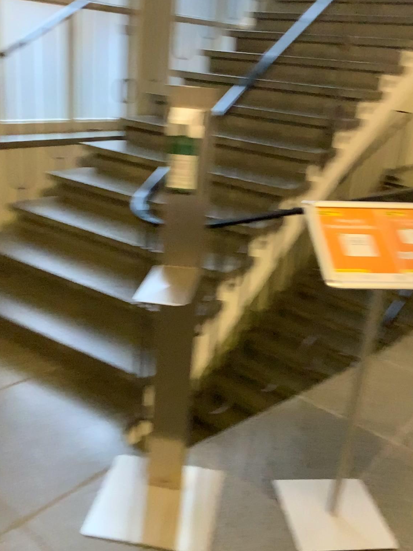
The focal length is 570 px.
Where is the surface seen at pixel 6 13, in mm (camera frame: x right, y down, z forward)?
(-1308, -1709, 3784)

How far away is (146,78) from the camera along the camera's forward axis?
4.77 m

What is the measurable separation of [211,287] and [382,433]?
0.97m

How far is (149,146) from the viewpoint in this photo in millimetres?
4058

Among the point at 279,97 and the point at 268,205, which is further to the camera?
the point at 279,97

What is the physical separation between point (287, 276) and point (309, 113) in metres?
1.87

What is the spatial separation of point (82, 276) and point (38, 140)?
146 cm

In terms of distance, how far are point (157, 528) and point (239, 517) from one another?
0.28 m

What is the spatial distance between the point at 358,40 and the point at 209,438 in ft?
10.2

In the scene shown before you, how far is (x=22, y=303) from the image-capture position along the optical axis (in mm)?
2997

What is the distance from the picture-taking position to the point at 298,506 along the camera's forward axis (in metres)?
1.97

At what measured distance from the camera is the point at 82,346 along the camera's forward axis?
2.60 metres

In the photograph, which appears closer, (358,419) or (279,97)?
(358,419)

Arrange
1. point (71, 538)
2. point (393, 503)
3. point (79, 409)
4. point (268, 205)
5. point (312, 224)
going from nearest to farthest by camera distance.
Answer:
point (312, 224)
point (71, 538)
point (393, 503)
point (79, 409)
point (268, 205)

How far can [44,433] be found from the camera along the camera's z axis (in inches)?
88.5

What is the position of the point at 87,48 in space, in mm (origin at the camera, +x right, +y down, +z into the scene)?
(-802, -1526, 3901)

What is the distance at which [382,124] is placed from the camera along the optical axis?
392cm

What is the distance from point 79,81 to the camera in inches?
156

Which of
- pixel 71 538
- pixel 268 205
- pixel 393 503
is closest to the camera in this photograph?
pixel 71 538

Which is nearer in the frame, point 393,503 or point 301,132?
point 393,503

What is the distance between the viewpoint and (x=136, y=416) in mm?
2261

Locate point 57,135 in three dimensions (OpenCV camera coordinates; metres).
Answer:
(-1.02, -0.95, 3.93)

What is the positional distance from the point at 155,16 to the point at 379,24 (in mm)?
1775
